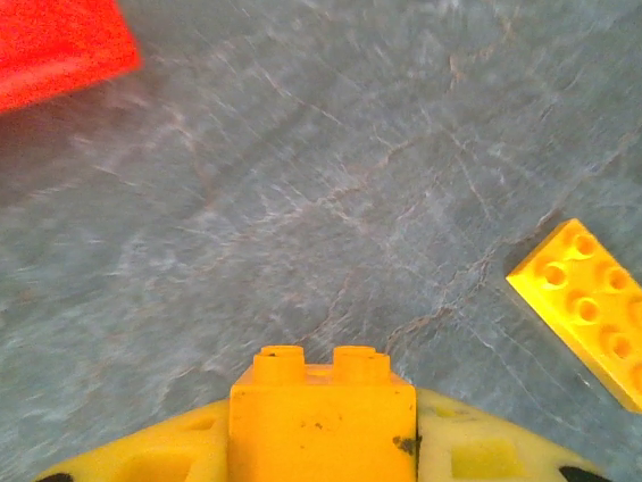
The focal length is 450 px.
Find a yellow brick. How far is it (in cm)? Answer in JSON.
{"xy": [570, 280], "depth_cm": 15.4}
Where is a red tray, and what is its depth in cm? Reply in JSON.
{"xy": [43, 39], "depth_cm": 12.2}
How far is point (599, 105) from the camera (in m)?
0.180
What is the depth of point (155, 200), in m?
0.155
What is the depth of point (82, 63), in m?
0.128
